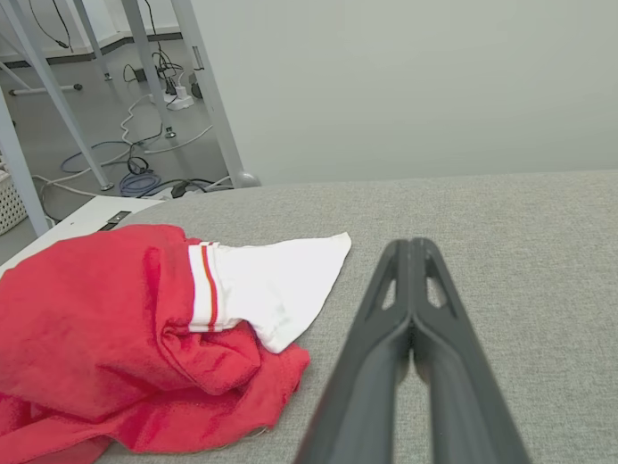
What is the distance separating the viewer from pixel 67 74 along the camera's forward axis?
8.753 feet

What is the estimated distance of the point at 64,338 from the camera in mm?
251

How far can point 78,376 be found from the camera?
0.811ft

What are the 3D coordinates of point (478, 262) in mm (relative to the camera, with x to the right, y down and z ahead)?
(128, 24, 314)

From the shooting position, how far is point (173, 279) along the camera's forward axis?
0.907 feet

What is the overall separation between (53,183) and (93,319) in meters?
1.419

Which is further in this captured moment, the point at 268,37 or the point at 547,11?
the point at 268,37

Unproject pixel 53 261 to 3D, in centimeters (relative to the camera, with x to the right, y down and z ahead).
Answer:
(-14.7, 1.7, 28.3)

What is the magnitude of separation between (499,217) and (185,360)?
0.876ft

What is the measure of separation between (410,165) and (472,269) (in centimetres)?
41.4

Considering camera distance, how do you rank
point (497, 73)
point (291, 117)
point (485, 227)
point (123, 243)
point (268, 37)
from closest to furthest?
point (123, 243) → point (485, 227) → point (497, 73) → point (268, 37) → point (291, 117)

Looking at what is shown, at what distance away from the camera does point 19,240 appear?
1250 mm

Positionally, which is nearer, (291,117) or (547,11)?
(547,11)

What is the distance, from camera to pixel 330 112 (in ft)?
2.220

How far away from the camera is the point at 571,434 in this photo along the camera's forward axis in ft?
0.670

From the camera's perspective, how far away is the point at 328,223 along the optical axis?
402mm

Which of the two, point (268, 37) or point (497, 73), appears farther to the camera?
point (268, 37)

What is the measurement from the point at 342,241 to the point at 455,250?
91 mm

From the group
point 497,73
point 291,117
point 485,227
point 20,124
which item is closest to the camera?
point 485,227

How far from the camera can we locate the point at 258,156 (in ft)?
2.497

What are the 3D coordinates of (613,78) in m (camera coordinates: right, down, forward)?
(0.420, -0.216, 0.533)

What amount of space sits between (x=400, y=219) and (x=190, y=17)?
0.460m

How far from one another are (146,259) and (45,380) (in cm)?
8.0
